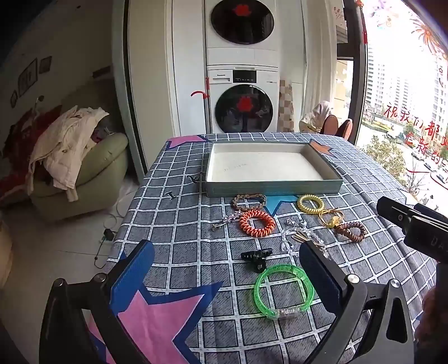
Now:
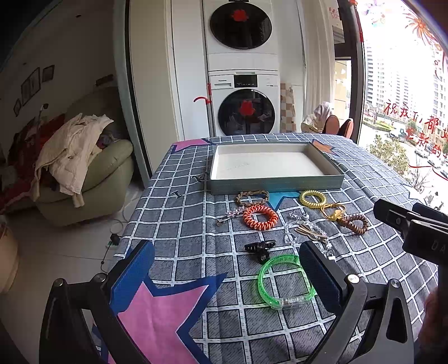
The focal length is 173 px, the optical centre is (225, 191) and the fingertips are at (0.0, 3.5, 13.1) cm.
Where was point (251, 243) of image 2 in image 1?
[248, 251]
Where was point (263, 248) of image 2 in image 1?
[260, 258]
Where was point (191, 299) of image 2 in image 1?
[186, 308]
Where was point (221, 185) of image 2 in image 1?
[217, 187]
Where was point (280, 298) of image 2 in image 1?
[276, 308]
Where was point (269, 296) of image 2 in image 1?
[265, 307]
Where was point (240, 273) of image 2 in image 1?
[236, 282]
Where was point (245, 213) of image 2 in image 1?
[241, 218]
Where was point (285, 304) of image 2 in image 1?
[281, 315]
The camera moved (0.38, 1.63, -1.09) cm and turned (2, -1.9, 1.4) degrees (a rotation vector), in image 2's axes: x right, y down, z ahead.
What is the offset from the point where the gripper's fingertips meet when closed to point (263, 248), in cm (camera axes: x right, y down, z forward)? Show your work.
Match in image 1: (260, 258)
Lens distortion: small
Corrected for the turn = (260, 258) rotated by (-2, 1.9, -1.4) degrees = (268, 265)
Parallax in y = 265 − 248 = 17 px
Pixels from centre = 265 − 191 = 74 px
Depth = (focal length × move down − pixels from centre × move ahead) / parallax = (173 × 1.63 − 74 × (-1.09)) / 17 = (281.99 − (-80.66)) / 17 = 362.65 / 17 = 21.3 cm
Right of the camera ≈ 5.0 cm
Down from the camera ≈ 7.4 cm
From the fingertips = (right, down, depth) − fingertips = (5.0, 7.4, 21.3) − (0.0, 3.5, 13.1) = (5.0, 3.9, 8.2) cm
Is that point where the fingertips would close? no
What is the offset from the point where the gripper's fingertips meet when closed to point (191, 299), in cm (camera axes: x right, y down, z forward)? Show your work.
Match in image 1: (186, 308)
Lens distortion: too large to triangulate
Depth by eye ≈ 17.4 cm
Right of the camera ≈ -4.1 cm
Down from the camera ≈ 12.8 cm
From the fingertips = (right, down, depth) − fingertips = (-4.1, 12.8, 17.4) − (0.0, 3.5, 13.1) = (-4.1, 9.3, 4.3) cm
Is that point where the fingertips would close? no
